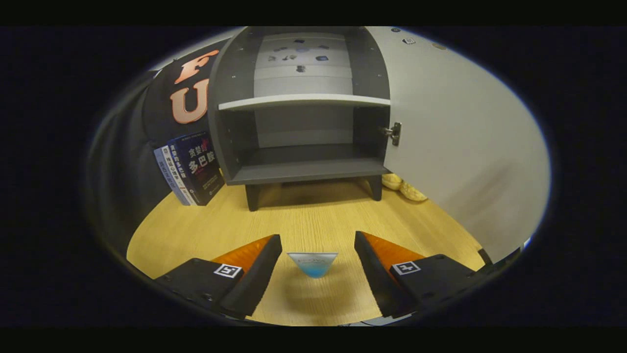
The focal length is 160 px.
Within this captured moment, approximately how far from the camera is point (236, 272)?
0.233 feet

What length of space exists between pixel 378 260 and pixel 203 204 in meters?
0.499

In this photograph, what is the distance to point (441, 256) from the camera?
0.235ft

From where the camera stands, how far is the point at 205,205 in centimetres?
40.5

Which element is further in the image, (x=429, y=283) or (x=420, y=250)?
(x=420, y=250)

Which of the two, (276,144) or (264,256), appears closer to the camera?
(264,256)

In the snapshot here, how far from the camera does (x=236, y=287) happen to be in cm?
6.0

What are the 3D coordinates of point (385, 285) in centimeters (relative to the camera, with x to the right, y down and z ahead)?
(3.9, 6.6, 6.6)

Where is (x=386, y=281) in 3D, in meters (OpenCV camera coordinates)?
(0.040, 0.065, 0.069)

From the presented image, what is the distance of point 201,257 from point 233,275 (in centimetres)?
29.3

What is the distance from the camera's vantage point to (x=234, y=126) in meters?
0.353

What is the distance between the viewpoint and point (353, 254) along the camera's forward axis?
26.5 centimetres

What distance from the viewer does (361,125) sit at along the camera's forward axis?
49.5 cm

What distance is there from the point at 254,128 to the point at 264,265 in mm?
531

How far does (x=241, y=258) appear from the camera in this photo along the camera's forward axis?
0.097 m

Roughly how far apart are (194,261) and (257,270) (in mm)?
45

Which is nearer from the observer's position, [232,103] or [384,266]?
[384,266]
